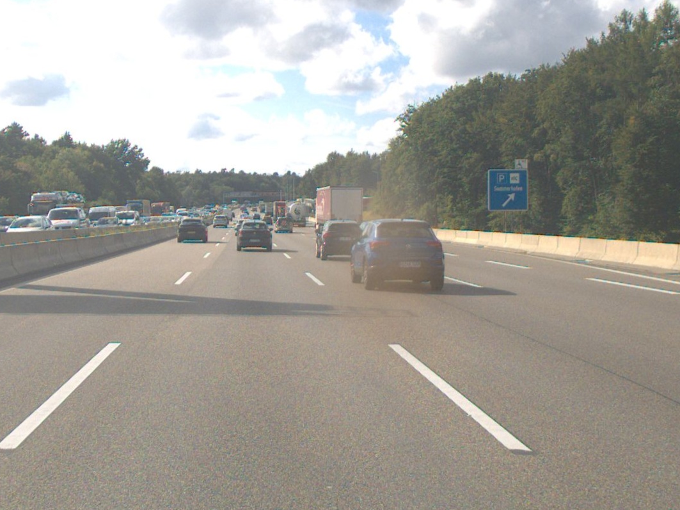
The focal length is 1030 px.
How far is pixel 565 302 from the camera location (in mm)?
19844

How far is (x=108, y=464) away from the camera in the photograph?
21.4 feet

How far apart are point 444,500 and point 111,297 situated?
1527 cm

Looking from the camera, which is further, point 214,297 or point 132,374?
point 214,297

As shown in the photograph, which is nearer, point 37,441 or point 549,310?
point 37,441

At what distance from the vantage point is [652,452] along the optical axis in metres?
7.19

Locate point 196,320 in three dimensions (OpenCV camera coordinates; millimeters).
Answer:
(-2240, 963, 15959)

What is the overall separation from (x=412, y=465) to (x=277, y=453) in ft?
2.99

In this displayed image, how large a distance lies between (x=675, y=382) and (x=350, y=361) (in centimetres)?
335

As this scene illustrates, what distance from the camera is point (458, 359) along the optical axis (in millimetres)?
11614

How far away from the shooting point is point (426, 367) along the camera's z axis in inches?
434

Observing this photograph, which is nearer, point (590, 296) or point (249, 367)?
point (249, 367)

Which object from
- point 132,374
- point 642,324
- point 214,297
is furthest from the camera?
point 214,297

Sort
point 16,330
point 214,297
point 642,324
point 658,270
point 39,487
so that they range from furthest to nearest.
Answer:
point 658,270 → point 214,297 → point 642,324 → point 16,330 → point 39,487

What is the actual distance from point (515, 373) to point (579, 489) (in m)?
4.53

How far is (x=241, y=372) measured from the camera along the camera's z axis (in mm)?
10477

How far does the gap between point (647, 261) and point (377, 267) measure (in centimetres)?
1631

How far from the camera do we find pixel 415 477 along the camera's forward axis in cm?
631

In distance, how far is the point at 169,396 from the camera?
9.14 meters

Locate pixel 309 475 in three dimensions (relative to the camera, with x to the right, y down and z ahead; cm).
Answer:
(-18, 127, 631)

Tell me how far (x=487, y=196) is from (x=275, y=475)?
60755mm

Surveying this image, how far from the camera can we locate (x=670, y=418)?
329 inches

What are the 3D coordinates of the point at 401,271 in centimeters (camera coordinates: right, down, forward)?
(127, 33, 2171)
